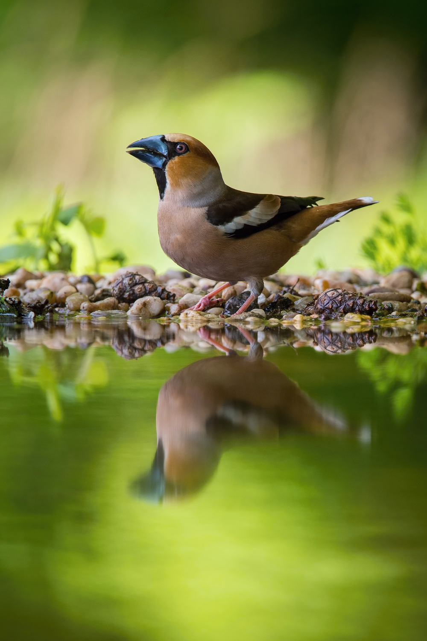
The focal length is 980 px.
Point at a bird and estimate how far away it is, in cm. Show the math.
Pixel: (226, 218)
Edges: (126, 148), (297, 251)
Span in pixels = √((297 − 126)² + (251 − 148)²) = 200 px
Physical span ≈ 12.1 cm
Distance = focal length × physical span / span in pixels = 980 × 12.1 / 200 = 59.3 cm
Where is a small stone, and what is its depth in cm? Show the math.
Pixel: (391, 296)
Edges: (369, 295), (411, 297)
Span in pixels = √((411 − 369)² + (297 − 295)²) = 42 px
Physical span ≈ 3.0 cm
Distance = focal length × physical span / span in pixels = 980 × 3.0 / 42 = 70.0 cm
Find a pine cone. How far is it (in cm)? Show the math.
Pixel: (340, 304)
Edges: (306, 306), (377, 303)
Span in pixels = √((377 − 306)² + (306 − 303)²) = 71 px
Physical span ≈ 4.7 cm
Distance = focal length × physical span / span in pixels = 980 × 4.7 / 71 = 64.9 cm
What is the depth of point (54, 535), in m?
0.29
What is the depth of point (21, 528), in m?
0.29
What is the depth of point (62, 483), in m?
0.31
